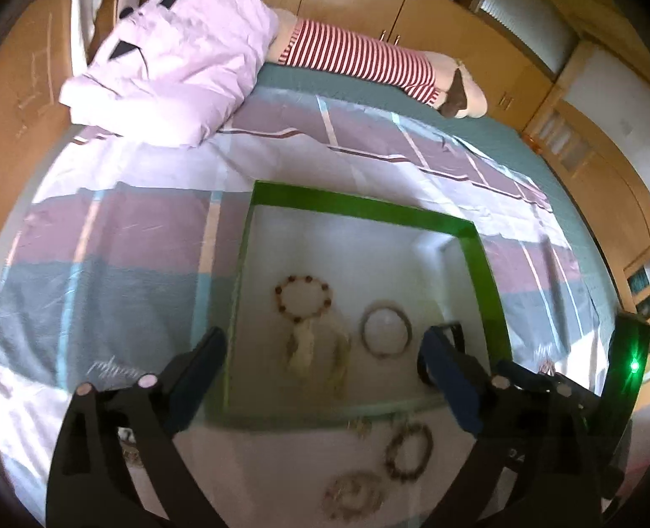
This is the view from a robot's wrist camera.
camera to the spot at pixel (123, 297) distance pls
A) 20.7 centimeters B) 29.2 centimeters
A) 20.7 centimeters

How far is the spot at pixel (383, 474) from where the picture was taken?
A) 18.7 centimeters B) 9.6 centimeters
A) 18.7 centimeters

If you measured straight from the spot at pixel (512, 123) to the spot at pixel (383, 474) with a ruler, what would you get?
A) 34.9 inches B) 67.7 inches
B) 67.7 inches

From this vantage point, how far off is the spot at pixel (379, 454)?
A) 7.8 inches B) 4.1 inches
A) 7.8 inches

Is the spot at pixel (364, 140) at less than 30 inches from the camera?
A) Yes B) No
A) Yes

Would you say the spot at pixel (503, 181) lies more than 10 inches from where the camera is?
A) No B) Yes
B) Yes

